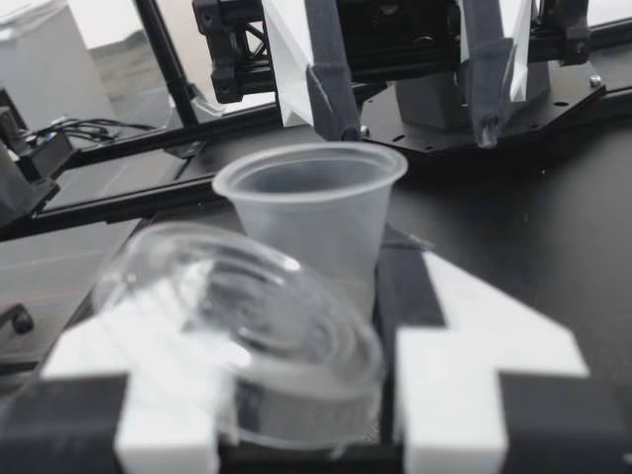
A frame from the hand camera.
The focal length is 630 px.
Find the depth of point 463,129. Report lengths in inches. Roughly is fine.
About 19 in.
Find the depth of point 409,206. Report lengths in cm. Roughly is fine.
Close to 47 cm.
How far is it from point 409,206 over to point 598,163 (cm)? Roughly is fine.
I'd say 13 cm.
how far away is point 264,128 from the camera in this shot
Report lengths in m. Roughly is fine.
Estimated at 0.73 m.
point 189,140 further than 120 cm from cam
Nope
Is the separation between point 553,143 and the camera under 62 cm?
Yep
